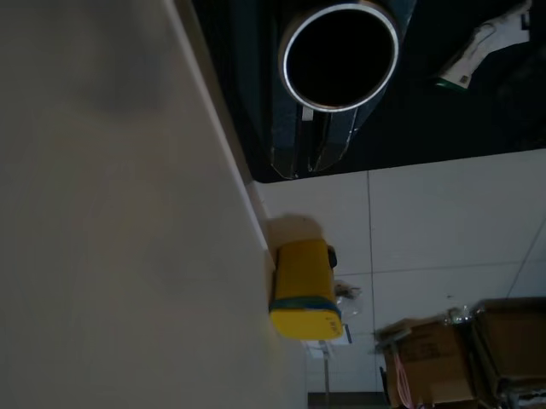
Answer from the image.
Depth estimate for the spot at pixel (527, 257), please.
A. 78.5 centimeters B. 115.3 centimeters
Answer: B.
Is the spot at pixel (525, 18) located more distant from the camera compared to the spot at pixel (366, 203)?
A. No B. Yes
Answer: A.
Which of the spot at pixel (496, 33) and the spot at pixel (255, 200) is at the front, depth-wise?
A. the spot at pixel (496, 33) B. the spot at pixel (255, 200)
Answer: A.
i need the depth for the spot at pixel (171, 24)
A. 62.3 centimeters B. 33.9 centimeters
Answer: A.
